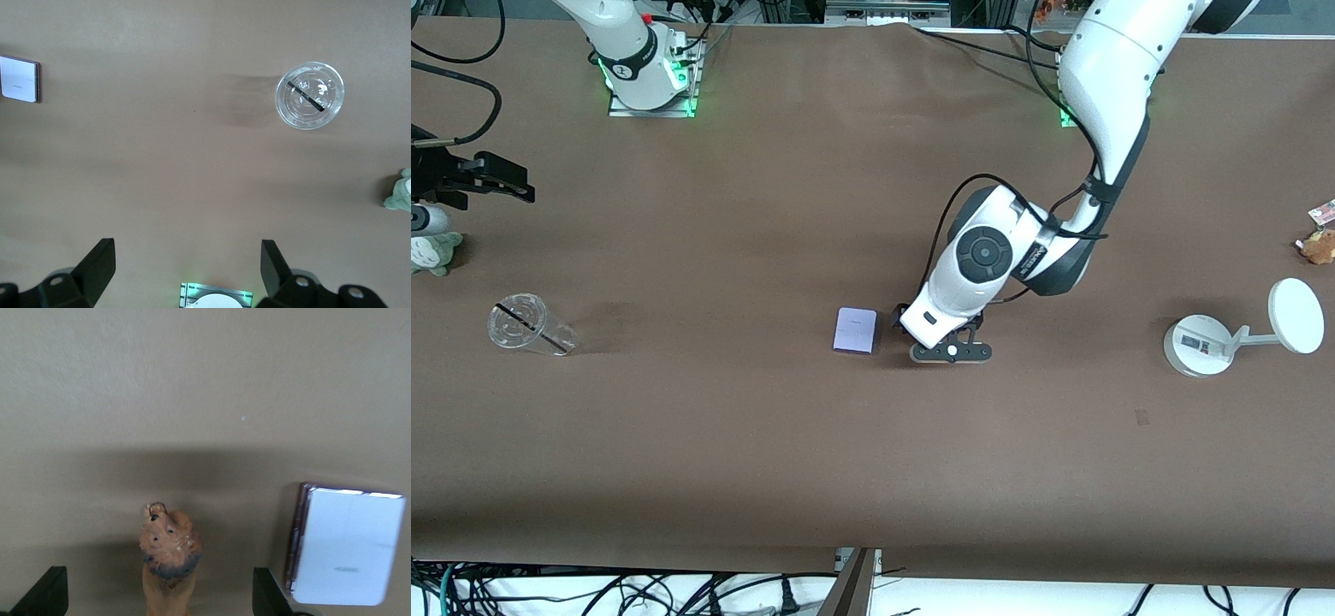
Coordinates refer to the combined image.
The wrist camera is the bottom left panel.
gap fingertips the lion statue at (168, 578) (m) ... 0.005
